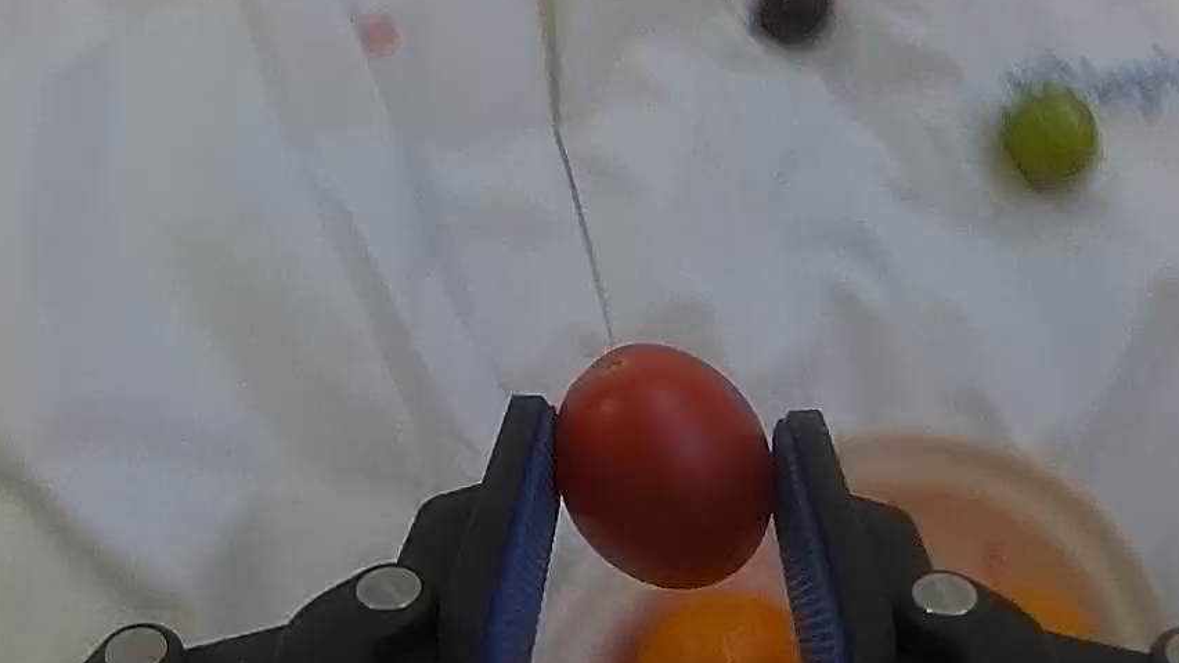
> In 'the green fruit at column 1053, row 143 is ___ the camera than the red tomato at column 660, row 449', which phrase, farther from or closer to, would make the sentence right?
farther from
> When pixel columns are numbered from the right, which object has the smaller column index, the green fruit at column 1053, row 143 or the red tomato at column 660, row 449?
the green fruit
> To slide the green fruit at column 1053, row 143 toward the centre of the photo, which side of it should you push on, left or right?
right
